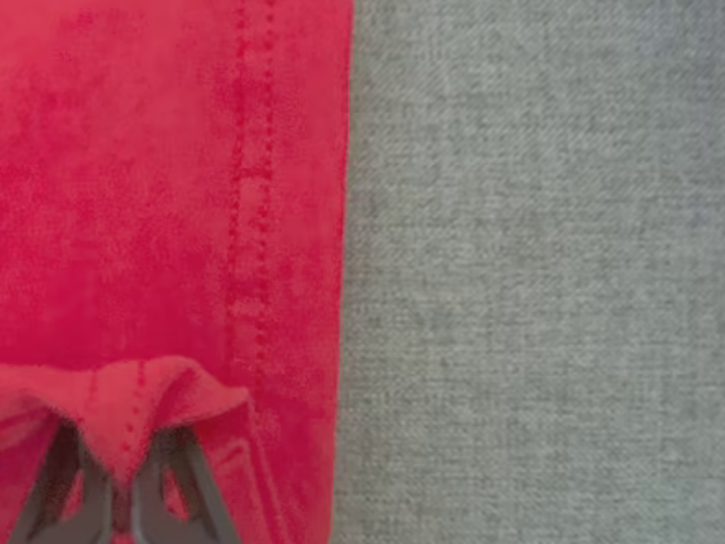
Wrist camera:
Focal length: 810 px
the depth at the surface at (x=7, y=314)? The surface at (x=7, y=314) sits about 0.117 metres away.
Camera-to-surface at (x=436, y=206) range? About 0.132 metres.
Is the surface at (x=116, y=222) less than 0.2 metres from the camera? Yes.
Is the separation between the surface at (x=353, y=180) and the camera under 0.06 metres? No.
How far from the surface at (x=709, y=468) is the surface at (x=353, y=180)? Close to 0.069 metres.
